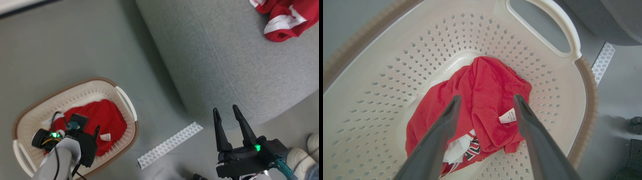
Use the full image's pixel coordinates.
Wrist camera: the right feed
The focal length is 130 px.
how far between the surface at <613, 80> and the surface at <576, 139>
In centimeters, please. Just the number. 30.6
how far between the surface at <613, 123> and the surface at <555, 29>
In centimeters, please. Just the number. 27.8
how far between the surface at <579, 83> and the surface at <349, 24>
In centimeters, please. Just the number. 41.2
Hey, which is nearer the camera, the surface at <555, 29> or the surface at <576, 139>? surface at <576, 139>
